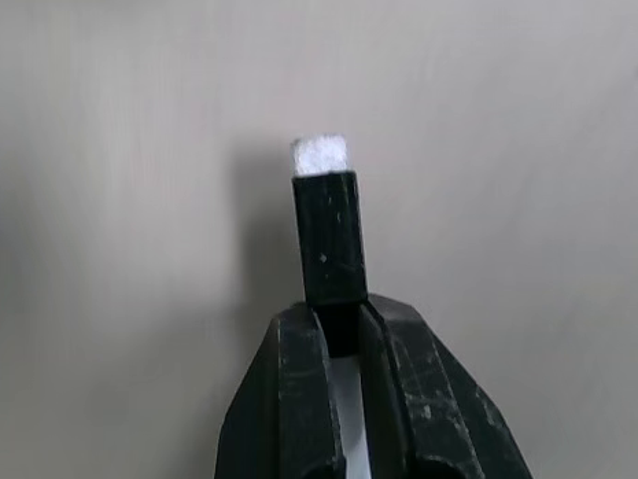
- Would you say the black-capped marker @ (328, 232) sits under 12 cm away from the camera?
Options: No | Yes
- Yes
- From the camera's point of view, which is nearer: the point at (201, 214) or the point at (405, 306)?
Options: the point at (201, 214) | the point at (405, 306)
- the point at (405, 306)
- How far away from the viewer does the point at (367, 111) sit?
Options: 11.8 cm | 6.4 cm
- 11.8 cm
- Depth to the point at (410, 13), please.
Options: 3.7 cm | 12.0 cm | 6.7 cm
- 12.0 cm
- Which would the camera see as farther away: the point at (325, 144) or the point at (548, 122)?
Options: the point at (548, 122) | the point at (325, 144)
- the point at (548, 122)
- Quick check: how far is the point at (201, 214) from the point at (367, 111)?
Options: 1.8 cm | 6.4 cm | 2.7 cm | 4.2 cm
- 4.2 cm
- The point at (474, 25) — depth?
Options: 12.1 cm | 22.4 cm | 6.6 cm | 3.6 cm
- 12.1 cm
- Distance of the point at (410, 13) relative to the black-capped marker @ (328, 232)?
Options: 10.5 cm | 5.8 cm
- 5.8 cm
